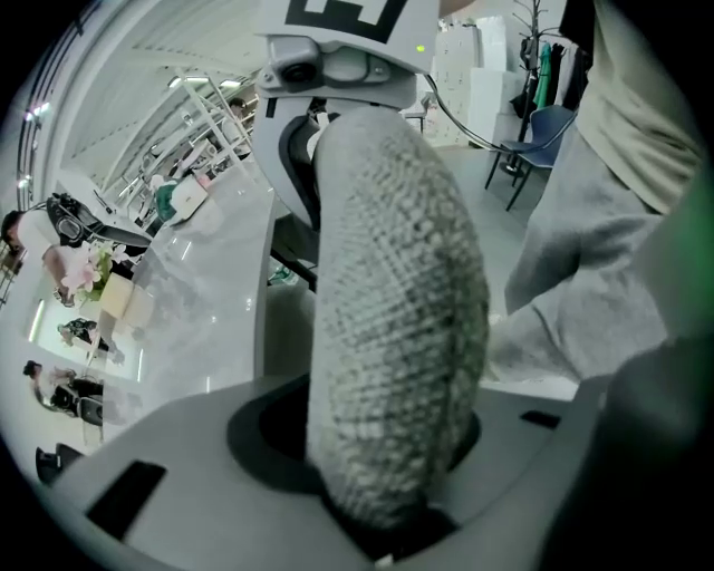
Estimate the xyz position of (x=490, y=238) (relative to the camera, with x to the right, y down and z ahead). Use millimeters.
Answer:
(857, -304, 868)

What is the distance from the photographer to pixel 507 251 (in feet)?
2.631

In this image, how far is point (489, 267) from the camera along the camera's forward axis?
0.795 meters

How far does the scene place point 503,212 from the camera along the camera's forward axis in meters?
0.925

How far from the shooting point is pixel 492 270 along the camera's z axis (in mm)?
780

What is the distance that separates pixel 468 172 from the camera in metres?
1.212

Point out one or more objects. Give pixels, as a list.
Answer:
- white marble table [212,300]
- blue chair [546,122]

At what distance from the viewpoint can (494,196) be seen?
3.305ft

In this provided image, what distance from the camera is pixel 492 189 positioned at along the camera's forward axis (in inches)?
41.25

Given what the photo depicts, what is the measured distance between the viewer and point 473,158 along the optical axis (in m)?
1.319
